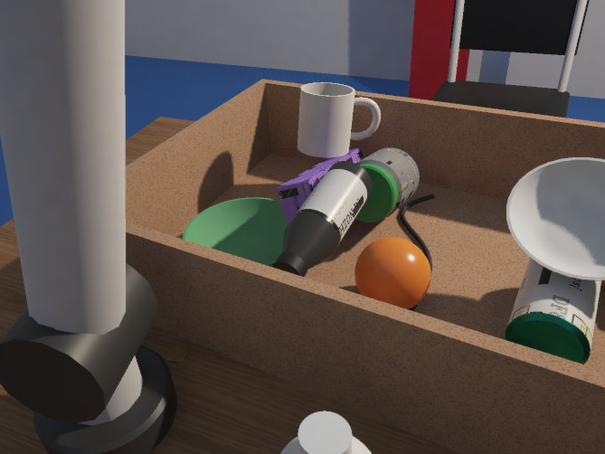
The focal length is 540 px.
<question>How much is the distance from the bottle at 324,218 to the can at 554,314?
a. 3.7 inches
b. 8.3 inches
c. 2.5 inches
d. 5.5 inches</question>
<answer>b.</answer>
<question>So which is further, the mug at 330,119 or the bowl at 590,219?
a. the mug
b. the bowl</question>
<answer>a.</answer>
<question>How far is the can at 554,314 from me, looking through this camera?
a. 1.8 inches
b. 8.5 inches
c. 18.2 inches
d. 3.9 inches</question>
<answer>c.</answer>
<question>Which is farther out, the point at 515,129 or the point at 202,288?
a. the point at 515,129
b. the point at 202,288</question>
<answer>a.</answer>
